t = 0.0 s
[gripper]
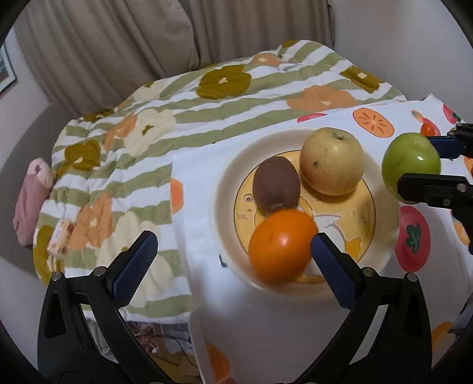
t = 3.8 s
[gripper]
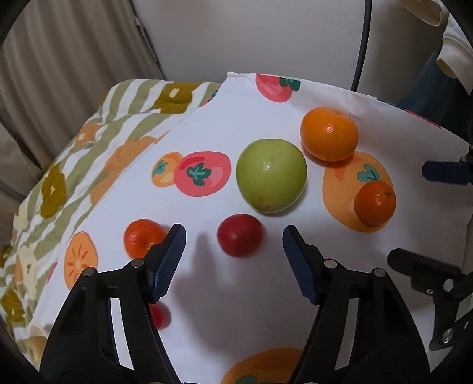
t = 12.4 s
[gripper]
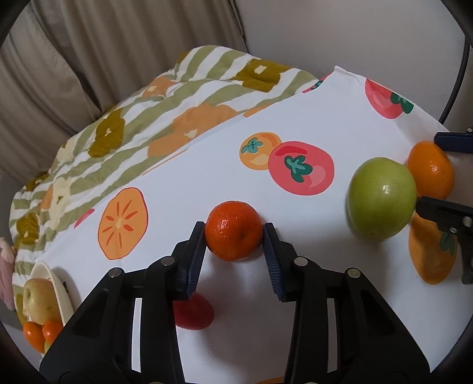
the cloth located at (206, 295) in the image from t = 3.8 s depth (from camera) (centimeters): 12
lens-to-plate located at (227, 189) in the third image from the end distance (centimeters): 20
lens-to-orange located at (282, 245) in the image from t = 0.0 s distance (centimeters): 11
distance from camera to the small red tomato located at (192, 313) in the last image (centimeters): 9
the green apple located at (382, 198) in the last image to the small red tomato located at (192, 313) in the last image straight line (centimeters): 13
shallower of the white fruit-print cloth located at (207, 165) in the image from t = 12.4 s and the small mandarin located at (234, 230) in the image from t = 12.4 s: small mandarin
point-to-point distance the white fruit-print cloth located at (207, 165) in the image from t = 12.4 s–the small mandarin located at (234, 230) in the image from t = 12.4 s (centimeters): 10
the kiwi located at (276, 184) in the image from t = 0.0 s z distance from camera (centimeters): 17
